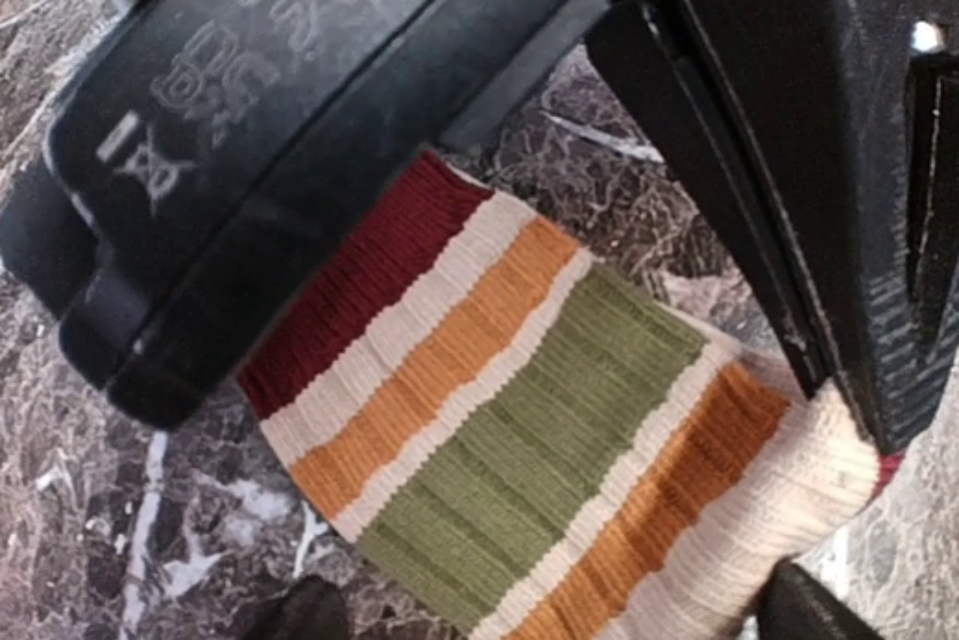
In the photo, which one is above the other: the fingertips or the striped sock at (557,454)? the striped sock at (557,454)
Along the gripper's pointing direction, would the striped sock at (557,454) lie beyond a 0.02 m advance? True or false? true
